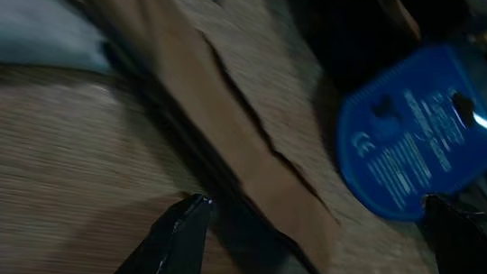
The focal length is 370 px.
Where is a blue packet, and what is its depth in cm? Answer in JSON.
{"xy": [419, 147], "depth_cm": 16.6}
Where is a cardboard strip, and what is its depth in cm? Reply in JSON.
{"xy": [243, 141], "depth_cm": 11.2}
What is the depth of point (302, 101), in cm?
15.4
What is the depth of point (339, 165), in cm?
15.8
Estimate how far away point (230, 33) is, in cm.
13.8
